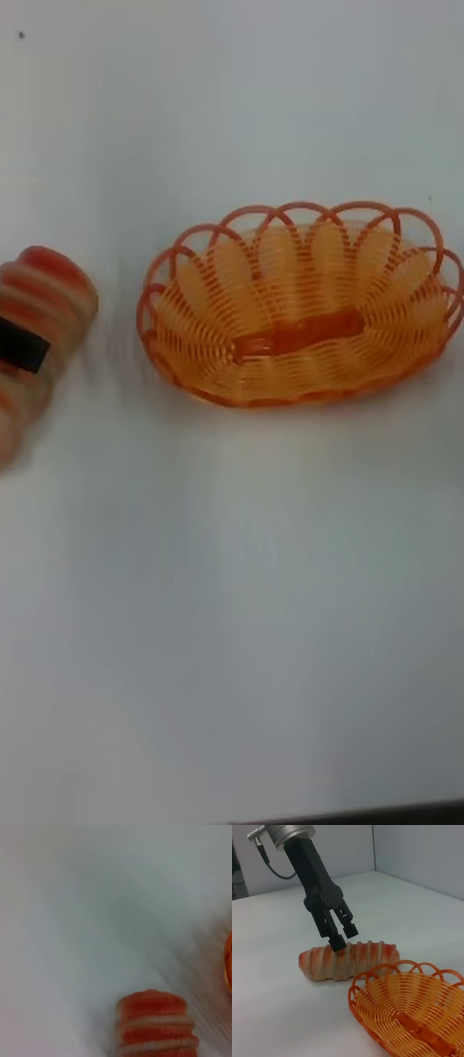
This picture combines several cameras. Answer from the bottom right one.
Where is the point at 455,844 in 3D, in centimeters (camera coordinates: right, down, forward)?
(23.4, -21.0, 63.1)

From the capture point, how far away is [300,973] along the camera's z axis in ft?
1.483

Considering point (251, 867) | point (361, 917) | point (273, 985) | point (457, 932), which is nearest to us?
point (273, 985)

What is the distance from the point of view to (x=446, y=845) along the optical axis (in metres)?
0.656

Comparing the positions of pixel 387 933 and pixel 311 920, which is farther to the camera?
pixel 311 920

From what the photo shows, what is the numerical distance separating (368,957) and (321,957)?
0.214 feet

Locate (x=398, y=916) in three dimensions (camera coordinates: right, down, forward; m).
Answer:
(0.106, -0.053, 0.612)

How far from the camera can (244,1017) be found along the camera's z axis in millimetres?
373

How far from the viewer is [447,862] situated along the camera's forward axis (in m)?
0.666

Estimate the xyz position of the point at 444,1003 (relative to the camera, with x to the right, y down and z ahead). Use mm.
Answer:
(110, 71, 328)

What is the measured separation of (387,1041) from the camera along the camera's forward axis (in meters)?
0.287

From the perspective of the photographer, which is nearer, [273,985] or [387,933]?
[273,985]

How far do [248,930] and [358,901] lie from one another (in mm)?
267

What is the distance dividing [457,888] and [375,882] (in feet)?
0.890

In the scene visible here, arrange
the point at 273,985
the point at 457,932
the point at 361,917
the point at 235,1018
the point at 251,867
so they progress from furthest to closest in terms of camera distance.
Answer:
1. the point at 251,867
2. the point at 361,917
3. the point at 457,932
4. the point at 273,985
5. the point at 235,1018

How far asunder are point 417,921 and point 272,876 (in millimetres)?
506

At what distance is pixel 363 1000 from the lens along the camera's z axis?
0.340 metres

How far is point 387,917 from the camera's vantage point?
61.3 cm

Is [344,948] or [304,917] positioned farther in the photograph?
[304,917]

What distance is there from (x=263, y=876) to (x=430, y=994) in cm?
69.1

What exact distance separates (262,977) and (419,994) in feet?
0.790

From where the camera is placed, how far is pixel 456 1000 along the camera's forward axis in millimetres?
322

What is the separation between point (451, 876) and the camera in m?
0.666
